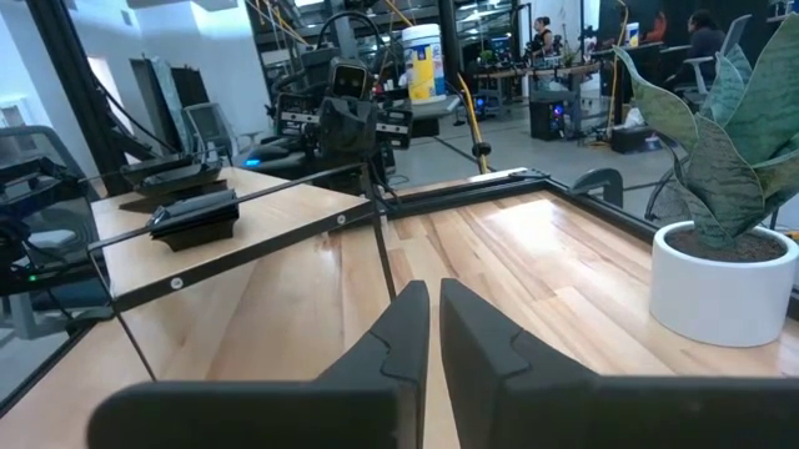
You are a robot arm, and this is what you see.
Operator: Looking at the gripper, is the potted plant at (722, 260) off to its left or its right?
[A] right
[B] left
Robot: A
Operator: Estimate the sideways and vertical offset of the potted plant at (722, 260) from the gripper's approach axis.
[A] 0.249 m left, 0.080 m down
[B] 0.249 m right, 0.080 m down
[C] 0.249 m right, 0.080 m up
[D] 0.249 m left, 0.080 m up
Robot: B
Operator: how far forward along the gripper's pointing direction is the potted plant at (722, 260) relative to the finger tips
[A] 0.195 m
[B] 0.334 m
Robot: A
